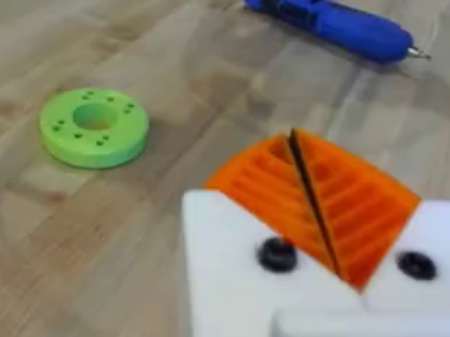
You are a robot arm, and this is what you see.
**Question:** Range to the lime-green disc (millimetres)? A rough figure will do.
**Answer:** 454 mm.

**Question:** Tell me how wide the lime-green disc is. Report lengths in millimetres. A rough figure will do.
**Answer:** 85 mm.

